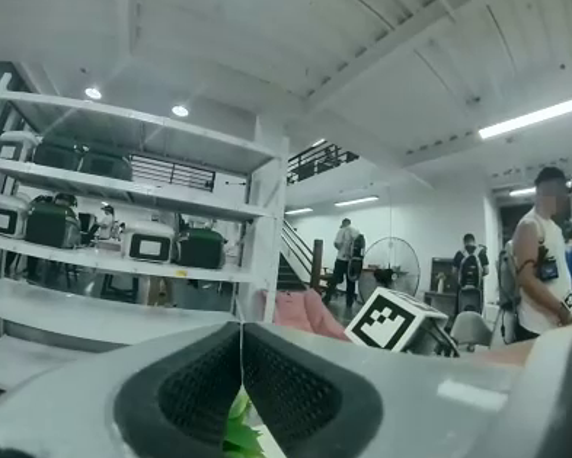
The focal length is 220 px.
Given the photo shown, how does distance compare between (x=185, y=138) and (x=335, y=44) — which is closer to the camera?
(x=185, y=138)

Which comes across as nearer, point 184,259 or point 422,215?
point 184,259

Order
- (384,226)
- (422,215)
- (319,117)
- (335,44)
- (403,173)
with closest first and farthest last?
1. (335,44)
2. (319,117)
3. (403,173)
4. (422,215)
5. (384,226)

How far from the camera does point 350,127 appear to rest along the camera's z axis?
108.19 inches

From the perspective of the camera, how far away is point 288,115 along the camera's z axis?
225.8 centimetres

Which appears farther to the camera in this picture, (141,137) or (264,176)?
(264,176)

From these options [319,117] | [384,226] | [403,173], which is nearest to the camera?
[319,117]

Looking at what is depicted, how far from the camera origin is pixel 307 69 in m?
1.88

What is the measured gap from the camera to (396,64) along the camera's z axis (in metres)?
1.70

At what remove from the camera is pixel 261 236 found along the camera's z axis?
183.2cm

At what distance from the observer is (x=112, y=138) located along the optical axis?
119.7 cm

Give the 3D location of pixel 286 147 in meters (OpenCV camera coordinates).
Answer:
(0.012, -0.587, 1.533)

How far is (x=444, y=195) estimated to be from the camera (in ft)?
13.07

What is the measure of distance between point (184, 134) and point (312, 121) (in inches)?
66.64

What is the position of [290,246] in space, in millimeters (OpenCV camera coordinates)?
(118, 453, 5750)

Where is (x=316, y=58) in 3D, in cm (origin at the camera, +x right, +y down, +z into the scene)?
(34.7, -156.7, 174.8)

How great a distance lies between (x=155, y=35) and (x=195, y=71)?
0.51 m

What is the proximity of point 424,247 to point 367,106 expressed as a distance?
310.7 centimetres

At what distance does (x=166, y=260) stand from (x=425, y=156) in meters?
3.76

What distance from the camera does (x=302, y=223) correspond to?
7009 millimetres

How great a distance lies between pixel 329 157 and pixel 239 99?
3939mm

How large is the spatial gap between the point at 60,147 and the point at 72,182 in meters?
0.23

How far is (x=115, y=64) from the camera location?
1.28m
